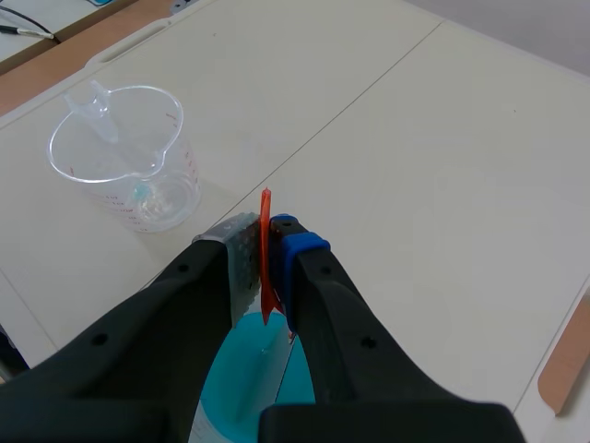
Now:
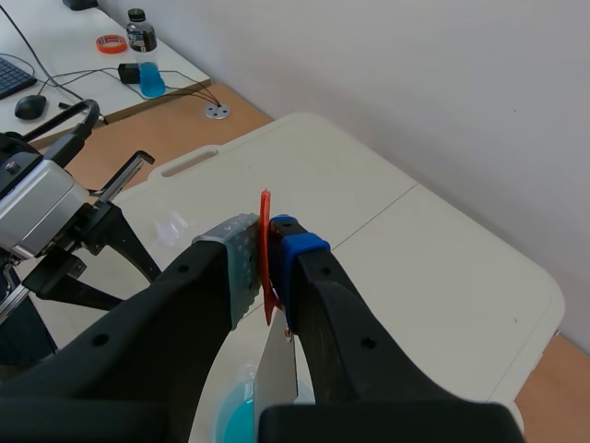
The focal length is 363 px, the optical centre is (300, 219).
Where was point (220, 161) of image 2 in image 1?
[174, 33]
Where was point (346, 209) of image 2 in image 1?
[347, 66]
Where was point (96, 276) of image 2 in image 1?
[21, 192]
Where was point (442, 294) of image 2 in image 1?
[494, 154]
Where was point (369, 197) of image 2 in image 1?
[377, 46]
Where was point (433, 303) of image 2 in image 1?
[483, 166]
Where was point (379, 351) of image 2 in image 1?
on the gripper
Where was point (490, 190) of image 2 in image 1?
[545, 21]
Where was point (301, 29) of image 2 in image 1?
out of view
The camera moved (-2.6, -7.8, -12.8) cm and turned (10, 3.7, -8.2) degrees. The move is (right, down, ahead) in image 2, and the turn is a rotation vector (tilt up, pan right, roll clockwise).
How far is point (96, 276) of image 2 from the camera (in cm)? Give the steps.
Match in image 1: (21, 192)
Lens distortion: small
Corrected for the turn = (21, 192) rotated by (-10, -3.7, 8.2) degrees = (-13, 212)
Disparity in x = -13 - 96 = -109 px
Pixels from centre = -13 - 300 = -313 px
Depth = (focal length × move right - pixels from centre × move ahead) / disparity = (363 × (-2.6) - (-313) × (-12.8)) / (-109) = (-943.8 - 4006.4) / (-109) = -4950.2 / (-109) = 45.4 cm
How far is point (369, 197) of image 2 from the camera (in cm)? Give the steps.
Match in image 1: (377, 46)
Lens distortion: small
Corrected for the turn = (377, 46) rotated by (-10, -3.7, 8.2) degrees = (367, 130)
Disparity in y = 130 - 197 = -67 px
Pixels from centre = 130 - 219 = -89 px
Depth = (focal length × move down - pixels from centre × move ahead) / disparity = (363 × (-7.8) - (-89) × (-12.8)) / (-67) = (-2831.4 - 1139.2) / (-67) = -3970.6 / (-67) = 59.3 cm
